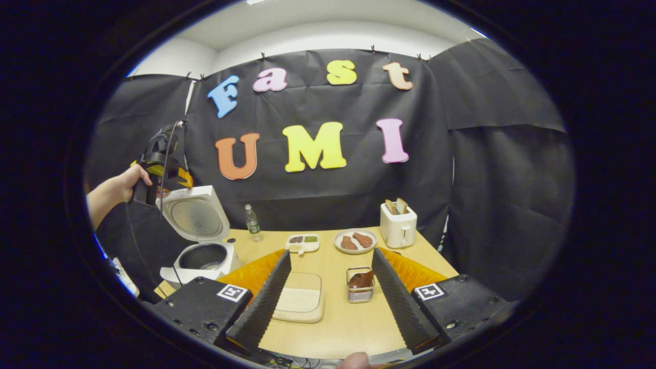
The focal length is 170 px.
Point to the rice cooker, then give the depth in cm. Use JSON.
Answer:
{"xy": [204, 256], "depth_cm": 39.7}

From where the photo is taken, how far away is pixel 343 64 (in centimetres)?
81.8

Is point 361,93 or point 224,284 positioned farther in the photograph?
point 361,93

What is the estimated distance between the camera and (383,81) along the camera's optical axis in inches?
33.20

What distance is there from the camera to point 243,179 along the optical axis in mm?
911

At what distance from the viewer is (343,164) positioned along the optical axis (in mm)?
928

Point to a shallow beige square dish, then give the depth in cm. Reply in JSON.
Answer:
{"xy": [298, 303], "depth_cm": 33.2}

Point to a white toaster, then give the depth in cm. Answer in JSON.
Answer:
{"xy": [397, 225], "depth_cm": 59.3}

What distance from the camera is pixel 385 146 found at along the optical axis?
2.975 feet

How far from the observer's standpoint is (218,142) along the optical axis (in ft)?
2.736

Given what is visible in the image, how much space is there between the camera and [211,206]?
0.411 metres

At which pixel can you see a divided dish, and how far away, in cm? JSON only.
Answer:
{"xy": [302, 240], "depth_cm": 74.6}

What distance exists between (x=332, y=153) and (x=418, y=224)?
0.777m

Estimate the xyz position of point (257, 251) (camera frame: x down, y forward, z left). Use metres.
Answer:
(0.337, 0.663, 0.339)

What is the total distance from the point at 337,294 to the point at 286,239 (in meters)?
0.469

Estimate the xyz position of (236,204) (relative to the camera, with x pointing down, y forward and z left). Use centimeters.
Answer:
(12.1, 92.6, 59.4)

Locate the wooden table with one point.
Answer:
[338,328]

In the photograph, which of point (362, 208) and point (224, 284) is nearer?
point (224, 284)

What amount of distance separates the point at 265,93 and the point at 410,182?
112.7cm

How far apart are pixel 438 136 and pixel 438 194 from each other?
1.473ft

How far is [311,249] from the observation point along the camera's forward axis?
0.663m

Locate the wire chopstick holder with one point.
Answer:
(360, 293)
